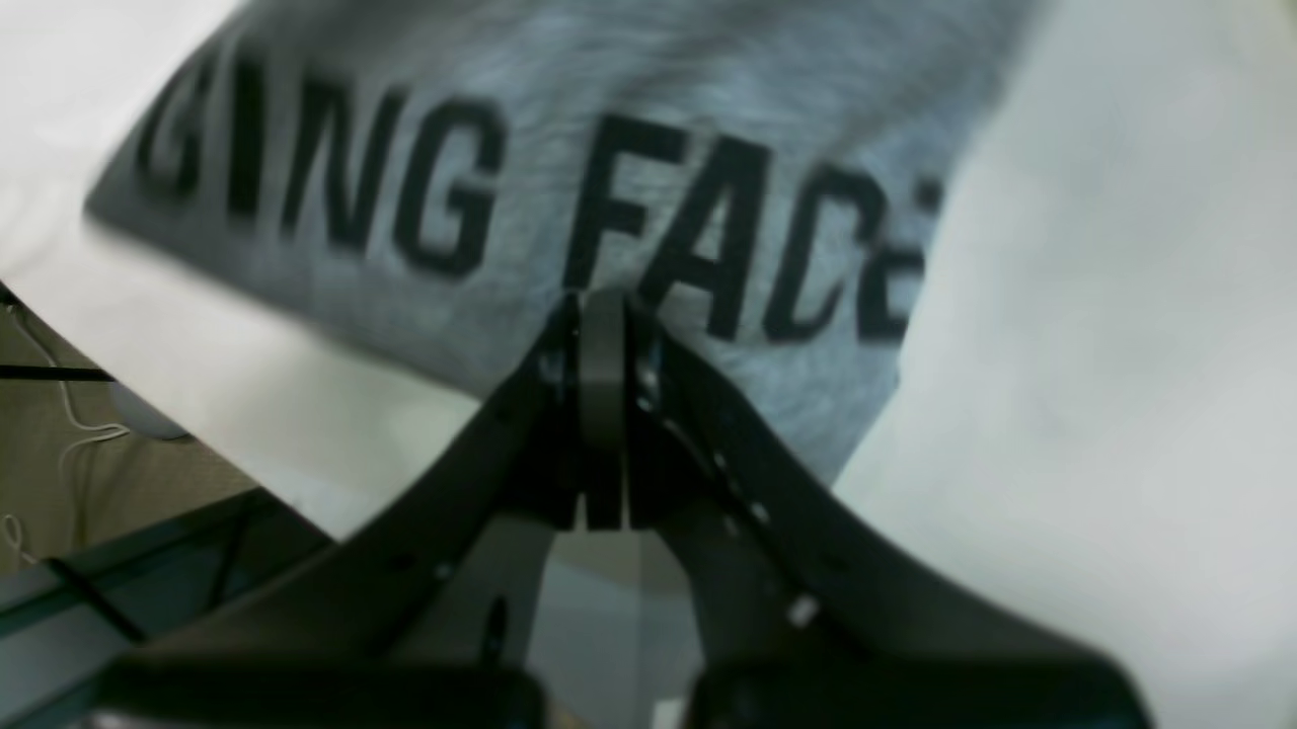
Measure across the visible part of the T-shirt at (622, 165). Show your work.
Actual size ≈ 20.7 cm
Endpoints: (190, 57), (927, 241)
Apparent size = √((927 - 190)² + (241 - 57)²) = 760 px
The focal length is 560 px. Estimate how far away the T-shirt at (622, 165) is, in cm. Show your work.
Depth = focal length × actual size / apparent size = 560 × 20.7 / 760 = 15.3 cm
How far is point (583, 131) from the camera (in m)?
0.147
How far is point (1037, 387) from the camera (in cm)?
14.7
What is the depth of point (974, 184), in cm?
14.4
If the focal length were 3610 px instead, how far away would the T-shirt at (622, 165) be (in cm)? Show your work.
Depth = focal length × actual size / apparent size = 3610 × 20.7 / 760 = 98.3 cm
